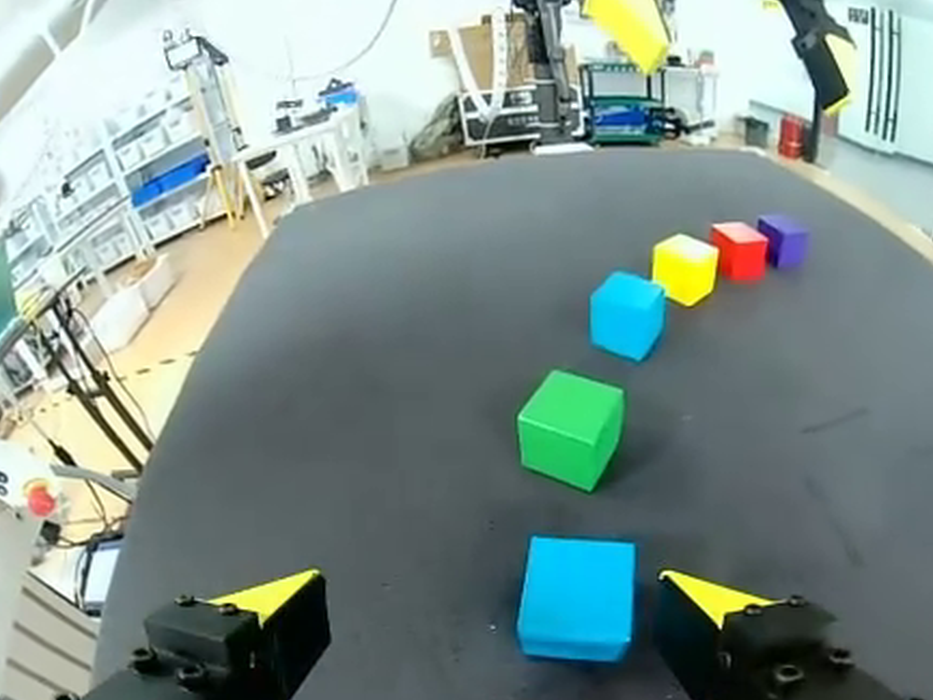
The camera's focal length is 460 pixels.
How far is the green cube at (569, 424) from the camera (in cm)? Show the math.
Physical size ≈ 3.9 cm
Endpoints: (549, 477), (587, 380)
Apparent size = √((587 − 549)² + (477 − 380)²) = 104 px
Depth = focal length × physical size / apparent size = 460 × 3.9 / 104 = 17.2 cm
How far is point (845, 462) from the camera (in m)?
0.16
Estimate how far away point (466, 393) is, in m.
0.22
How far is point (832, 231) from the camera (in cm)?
32.7
